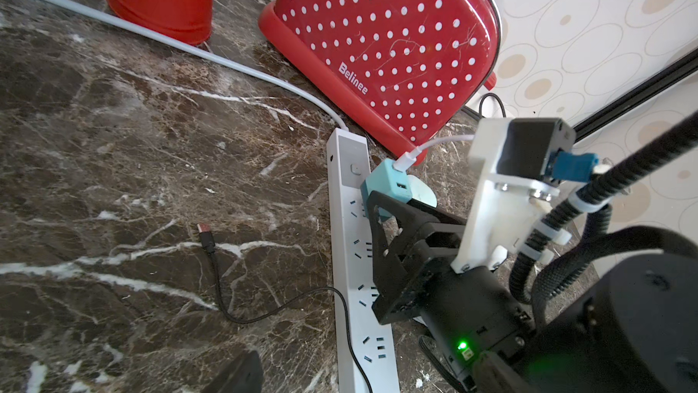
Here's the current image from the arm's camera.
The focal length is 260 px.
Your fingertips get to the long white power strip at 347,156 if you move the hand 0.021 metres left, 0.016 metres up and 0.232 metres forward.
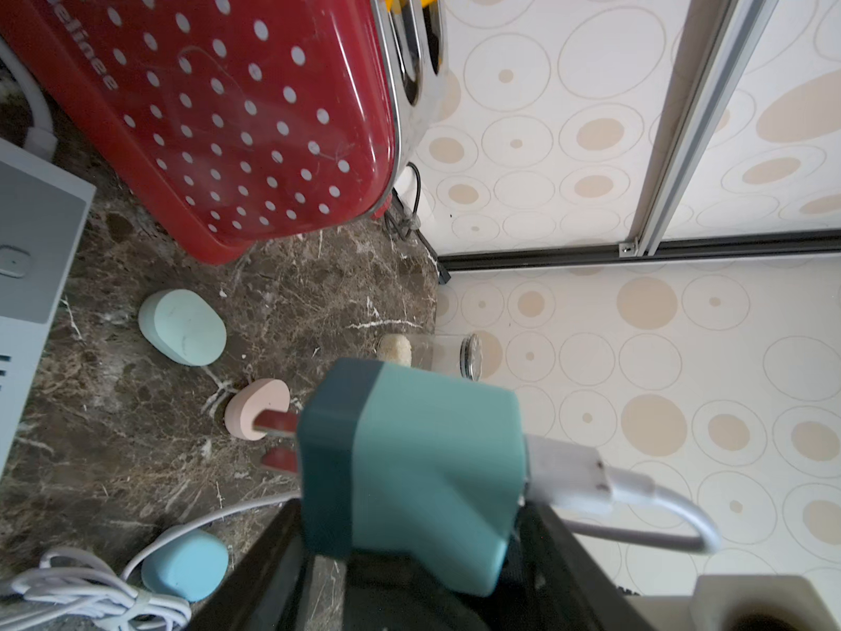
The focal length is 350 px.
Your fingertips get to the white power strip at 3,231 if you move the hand 0.192 metres left, 0.046 metres up and 0.102 metres forward.
